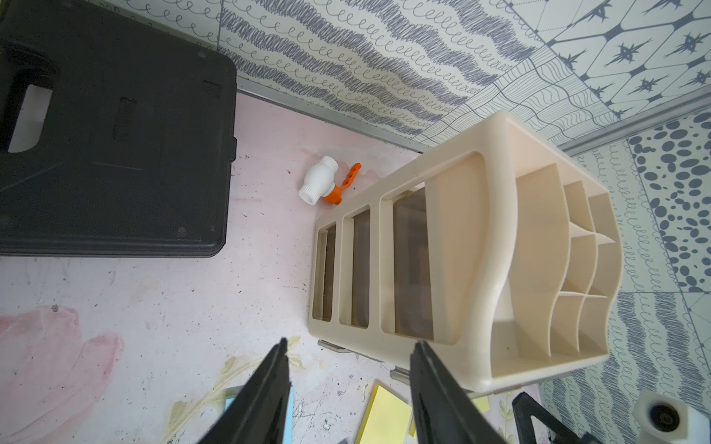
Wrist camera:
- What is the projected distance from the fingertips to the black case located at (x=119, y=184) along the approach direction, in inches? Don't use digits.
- Six inches.
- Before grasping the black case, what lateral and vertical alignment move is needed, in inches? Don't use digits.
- Left by eight inches; up by zero inches.
